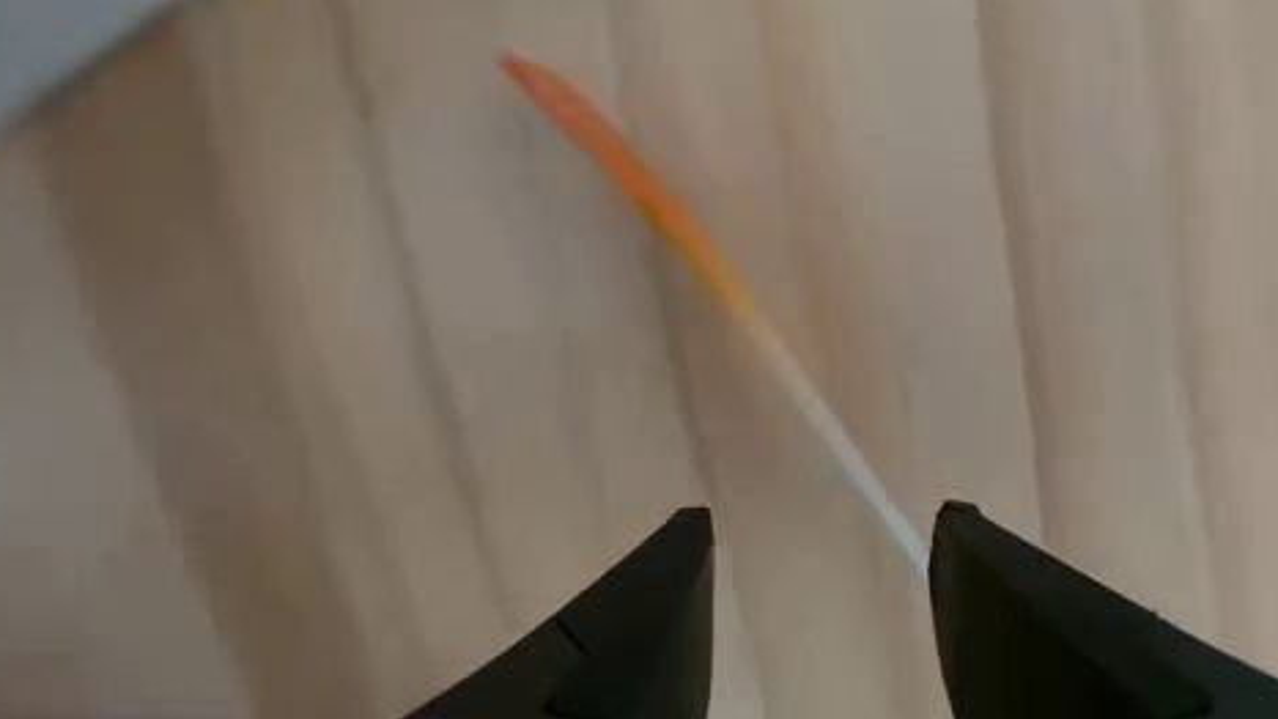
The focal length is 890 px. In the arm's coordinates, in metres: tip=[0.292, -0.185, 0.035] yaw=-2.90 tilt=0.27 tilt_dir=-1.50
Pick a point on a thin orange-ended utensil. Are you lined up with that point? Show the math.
Thin orange-ended utensil: pixel (544, 83)
Going straight down, the gripper lands at: (801, 473)
Offset right in the image ≈ -0.041 m
Offset up in the image ≈ 0.062 m
Image right, in the arm's axes = (cos(yaw), sin(yaw)) = (cos(-2.90), sin(-2.90)) = (-0.971, -0.239)
Image up, in the arm's axes = (-sin(yaw), cos(yaw)) = (0.239, -0.971)
Move = offset right · image right + offset up · image up = -0.041 · (-0.971, -0.239) + 0.062 · (0.239, -0.971) = (0.055, -0.050) m
Target = tip + move = (0.292, -0.185) + (0.055, -0.050) = (0.347, -0.235) m
Distance to move = √(0.055² + (-0.050)²) = 0.074 m
Lined up (within 0.02 m)? 0.074 ≥ 0.02, so no
